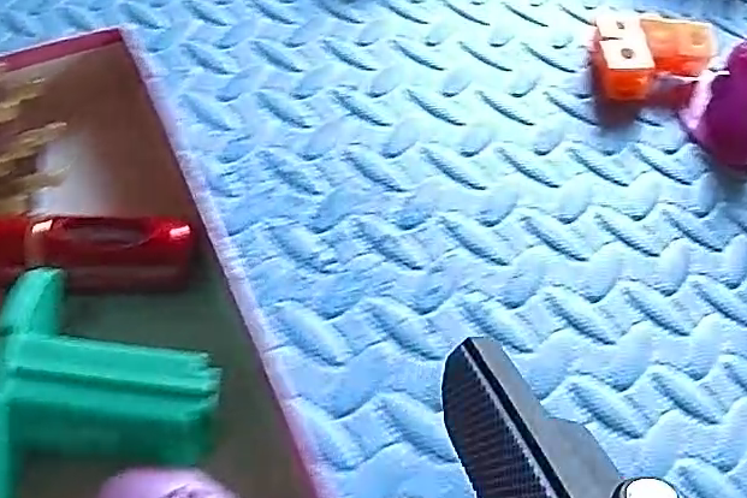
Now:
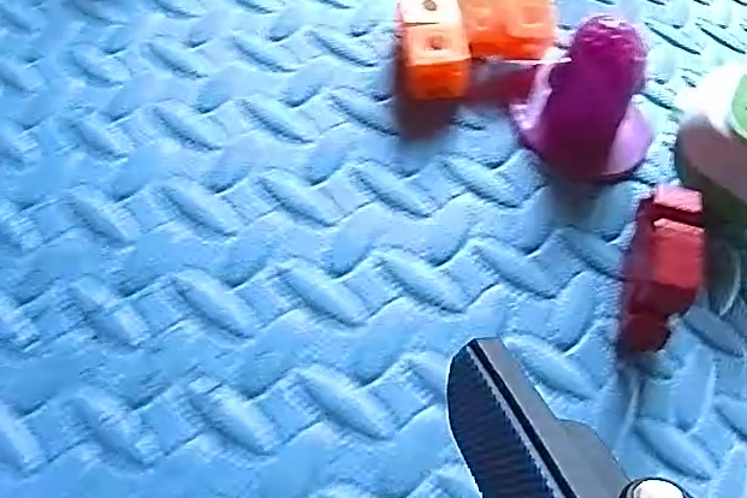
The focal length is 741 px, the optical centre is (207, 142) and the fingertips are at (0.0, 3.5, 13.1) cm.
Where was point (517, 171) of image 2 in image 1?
[687, 158]
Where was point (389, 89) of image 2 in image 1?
[588, 90]
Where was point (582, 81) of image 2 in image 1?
[737, 90]
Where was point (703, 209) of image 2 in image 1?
out of view
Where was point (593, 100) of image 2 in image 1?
[743, 107]
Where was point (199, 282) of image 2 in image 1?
[463, 221]
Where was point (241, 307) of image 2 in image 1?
[498, 241]
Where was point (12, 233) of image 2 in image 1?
[303, 178]
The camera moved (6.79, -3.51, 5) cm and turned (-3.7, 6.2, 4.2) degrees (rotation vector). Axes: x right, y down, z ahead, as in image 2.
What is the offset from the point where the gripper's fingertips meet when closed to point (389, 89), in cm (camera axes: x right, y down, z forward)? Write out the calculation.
Same point in image 1: (588, 90)
Lens distortion: too large to triangulate
Depth by eye: about 26.5 cm
Right of the camera = (x - centre x) * depth / focal length = (389 - 207) * 26.5 / 741 = 6.5 cm
Down from the camera = (y - centre y) * depth / focal length = (89 - 142) * 26.5 / 741 = -1.9 cm
Offset = (right, down, depth) - fingertips = (6.5, -1.9, 26.5) - (0.0, 3.5, 13.1) = (6.5, -5.4, 13.4) cm
Would closing now pinch that exact spot? no
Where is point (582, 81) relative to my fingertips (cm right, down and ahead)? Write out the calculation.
Same point in image 1: (737, 90)
Lens distortion: too large to triangulate
Depth by eye: about 22.7 cm
Right of the camera: about 12.7 cm
Down from the camera: about -2.1 cm
Offset = (right, down, depth) - fingertips = (12.7, -2.1, 22.7) - (0.0, 3.5, 13.1) = (12.7, -5.6, 9.6) cm
Would closing now pinch that exact spot? no
